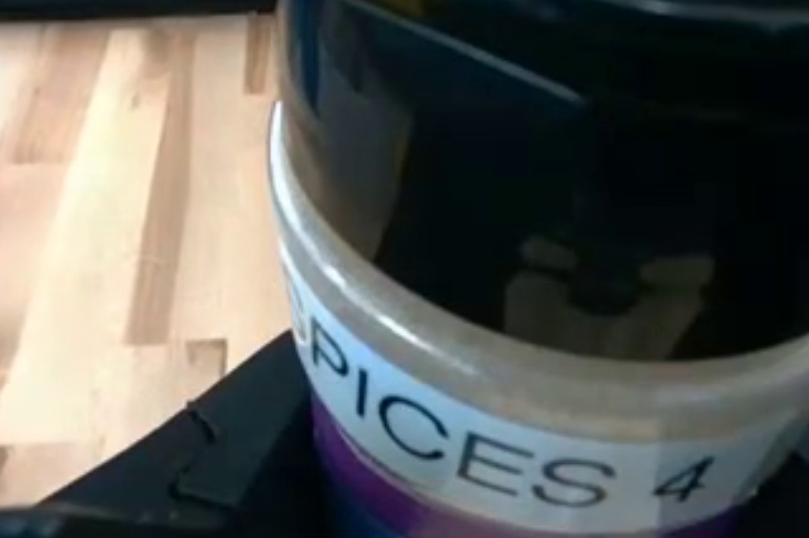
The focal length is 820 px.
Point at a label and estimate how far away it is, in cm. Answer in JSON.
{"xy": [544, 481], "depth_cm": 6.1}
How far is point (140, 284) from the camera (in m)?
0.370
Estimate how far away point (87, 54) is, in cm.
51.0
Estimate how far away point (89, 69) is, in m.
0.498
